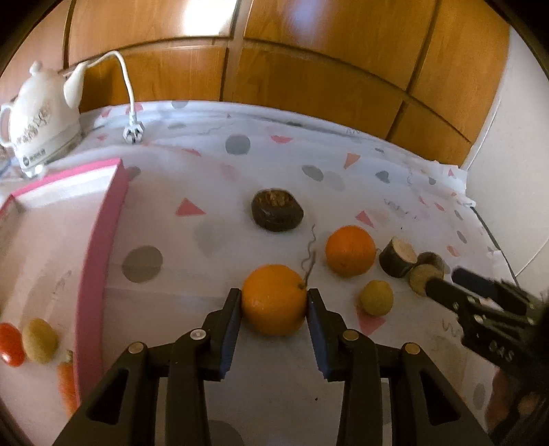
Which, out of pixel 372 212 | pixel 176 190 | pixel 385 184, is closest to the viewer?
pixel 176 190

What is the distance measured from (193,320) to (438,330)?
20.6cm

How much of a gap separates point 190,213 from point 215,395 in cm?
13.5

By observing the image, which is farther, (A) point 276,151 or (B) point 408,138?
(B) point 408,138

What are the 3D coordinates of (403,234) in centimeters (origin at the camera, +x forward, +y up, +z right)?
(22.2, 0.5, 16.0)

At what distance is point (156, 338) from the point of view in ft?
0.314

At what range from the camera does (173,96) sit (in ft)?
0.983

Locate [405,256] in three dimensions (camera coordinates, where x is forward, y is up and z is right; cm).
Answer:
(16.0, -1.6, 11.8)

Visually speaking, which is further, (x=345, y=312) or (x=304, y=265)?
(x=304, y=265)

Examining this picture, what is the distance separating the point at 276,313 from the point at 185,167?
178 millimetres

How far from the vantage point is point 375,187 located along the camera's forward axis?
0.279 m

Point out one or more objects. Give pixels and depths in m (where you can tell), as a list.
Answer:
- kiwi-like brown fruit (39, 340)
- pink-rimmed tray (103, 240): 0.108 m
- orange (275, 299): 0.102 m
- small carrot (67, 381)
- small yellow-green fruit (376, 297): 0.128 m
- patterned tablecloth (213, 192): 0.188 m

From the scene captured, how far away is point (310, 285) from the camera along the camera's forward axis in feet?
0.476

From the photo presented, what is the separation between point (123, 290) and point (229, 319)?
7.8cm

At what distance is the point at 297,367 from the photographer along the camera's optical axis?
104 millimetres

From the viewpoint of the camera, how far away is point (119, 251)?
0.123 metres

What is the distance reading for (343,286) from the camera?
152 mm

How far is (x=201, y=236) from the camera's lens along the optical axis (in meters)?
0.152
